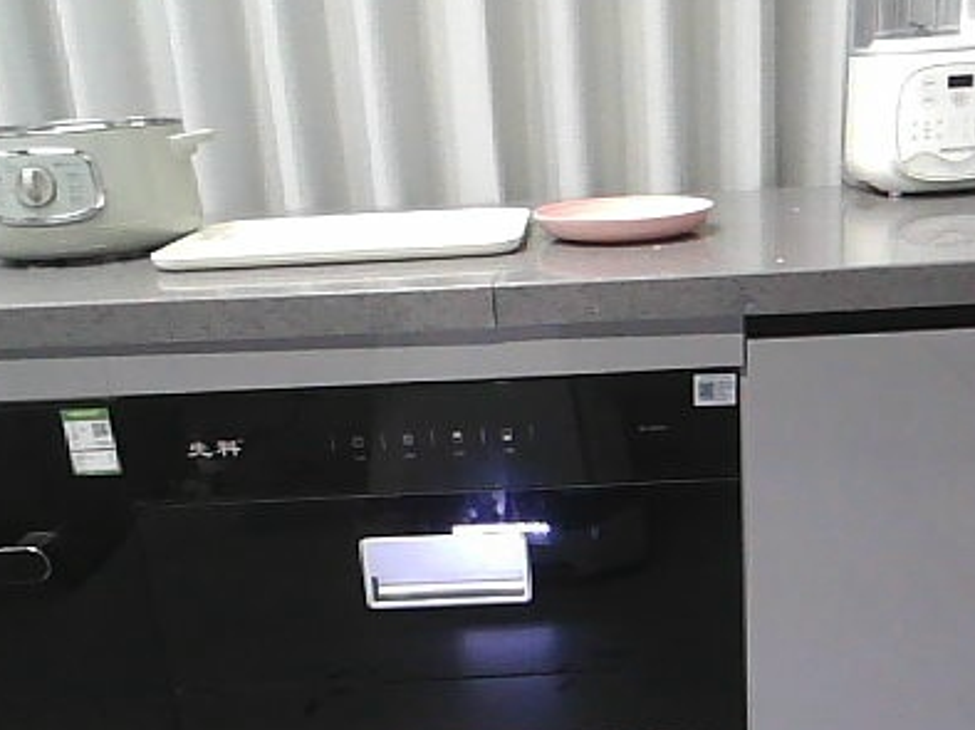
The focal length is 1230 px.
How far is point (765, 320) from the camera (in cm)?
111.4
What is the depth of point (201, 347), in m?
1.119
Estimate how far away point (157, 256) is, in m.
1.238
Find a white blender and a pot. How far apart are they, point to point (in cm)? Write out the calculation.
White blender: at (934, 82), depth ≈ 142.8 cm
Pot: at (82, 186), depth ≈ 125.4 cm
Offset across the image ≈ 91.7 cm
Depth offset = 142.8 − 125.4 = 17.4 cm
Straight-line distance = √(offset across the image² + depth offset²) = √(91.7² + 17.4²) = 93.3 cm
